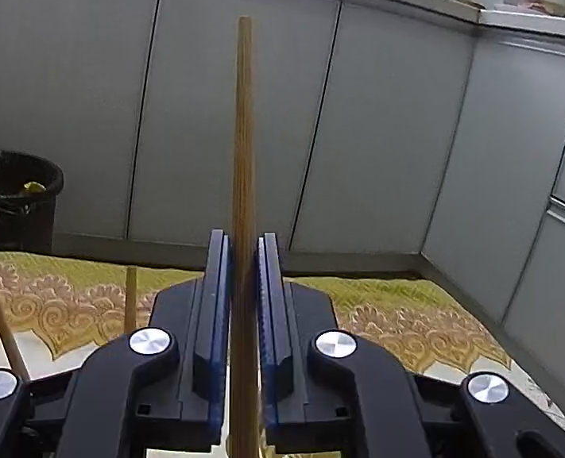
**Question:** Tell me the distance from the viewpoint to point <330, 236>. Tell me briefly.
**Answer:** That's 127.7 cm.

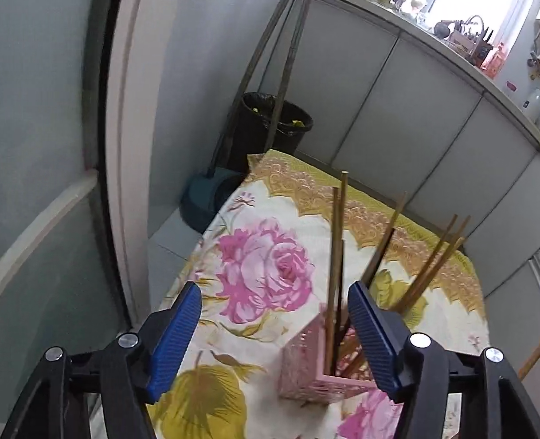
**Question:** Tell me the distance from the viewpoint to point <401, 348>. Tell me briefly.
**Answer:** That's 7.3 cm.

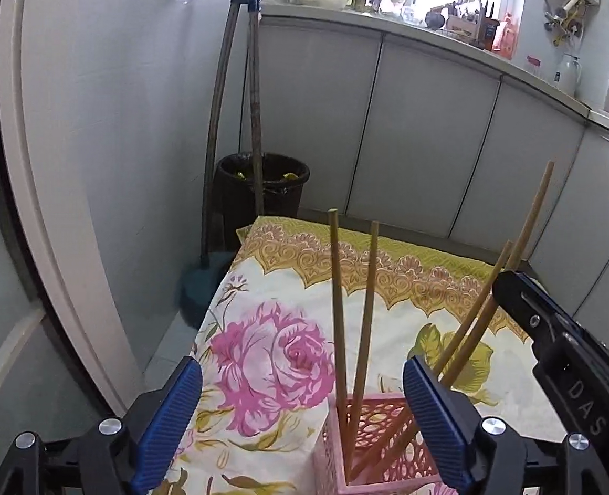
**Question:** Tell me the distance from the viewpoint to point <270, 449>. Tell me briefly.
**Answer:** That's 25.8 cm.

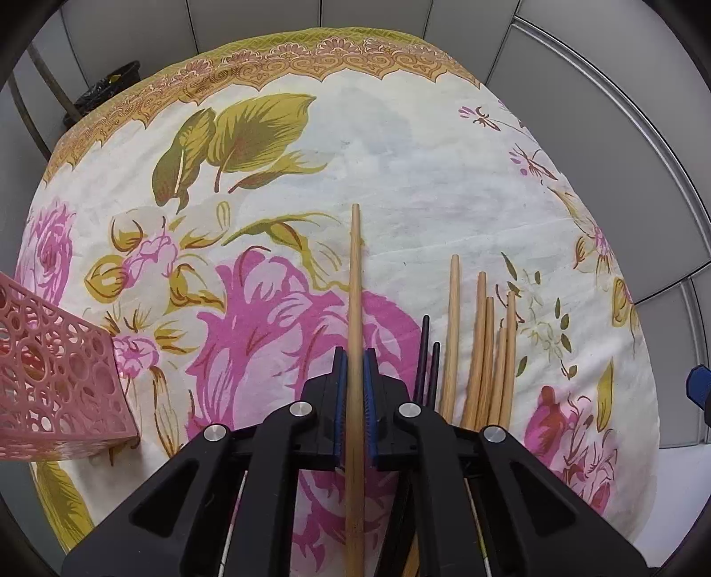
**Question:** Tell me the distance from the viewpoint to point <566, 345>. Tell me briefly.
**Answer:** That's 13.6 cm.

